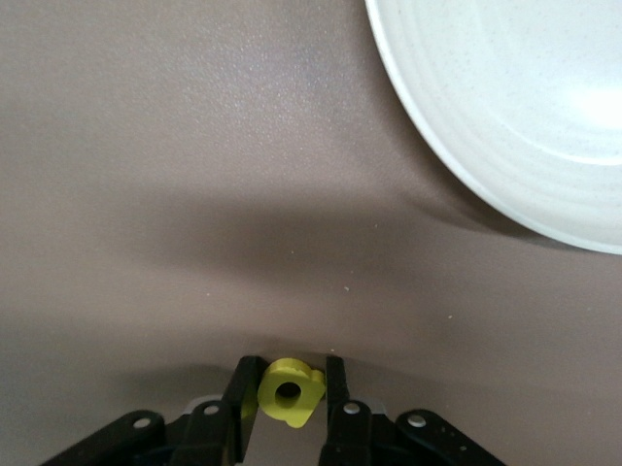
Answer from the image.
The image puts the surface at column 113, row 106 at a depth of 13.6 centimeters.
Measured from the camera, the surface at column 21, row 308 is 15.1 centimeters away.
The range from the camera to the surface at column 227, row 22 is 13.0 centimeters.
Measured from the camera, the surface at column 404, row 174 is 14.2 centimeters away.
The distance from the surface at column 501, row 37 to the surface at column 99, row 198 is 15.6 centimeters.
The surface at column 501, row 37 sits 12.7 centimeters from the camera.
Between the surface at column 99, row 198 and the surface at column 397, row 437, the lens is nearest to the surface at column 397, row 437.
